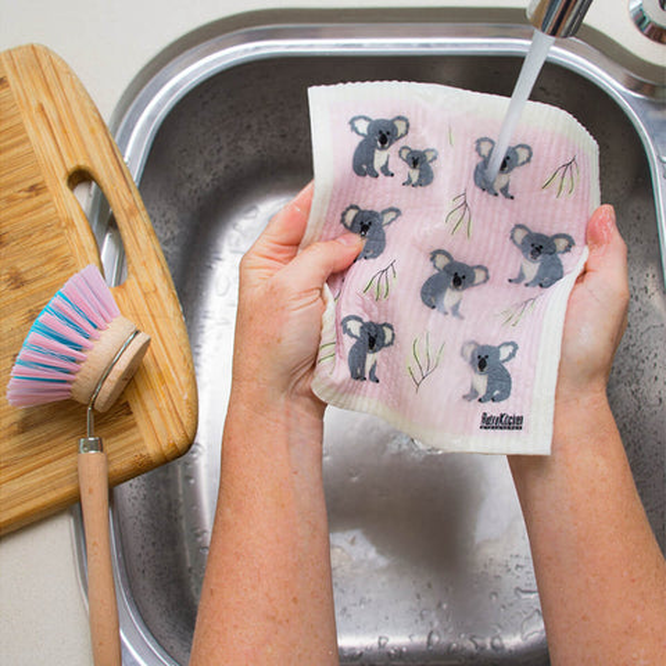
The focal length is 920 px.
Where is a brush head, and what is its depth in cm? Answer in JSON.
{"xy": [77, 347], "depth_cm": 48.5}
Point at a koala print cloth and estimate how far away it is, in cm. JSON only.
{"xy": [447, 260], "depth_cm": 51.3}
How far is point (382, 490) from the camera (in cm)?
62.4
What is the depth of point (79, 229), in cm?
52.5
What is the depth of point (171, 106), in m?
0.574
